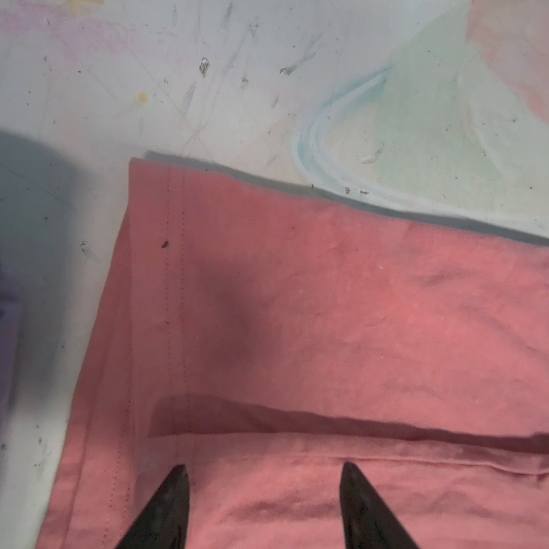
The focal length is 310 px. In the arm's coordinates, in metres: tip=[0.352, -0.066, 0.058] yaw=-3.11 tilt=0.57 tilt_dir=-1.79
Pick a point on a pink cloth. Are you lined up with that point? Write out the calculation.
Pink cloth: pixel (308, 334)
Going straight down, the gripper lands at: (245, 428)
Gap right in the picture ≈ 0.031 m
Gap up in the picture ≈ 0.037 m
Picture right, in the arm's axes = (cos(yaw), sin(yaw)) = (cos(-3.11), sin(-3.11)) = (-1.000, -0.032)
Picture up, in the arm's axes = (-sin(yaw), cos(yaw)) = (0.032, -1.000)
Move = gap right × picture right + gap up × picture up = 0.031 × (-1.000, -0.032) + 0.037 × (0.032, -1.000) = (-0.030, -0.038) m
Goal = tip + move = (0.352, -0.066) + (-0.030, -0.038) = (0.322, -0.104) m
Length of the move = √((-0.030)² + (-0.038)²) = 0.048 m
Lined up (within 0.02 m)? 0.048 ≥ 0.02, so no
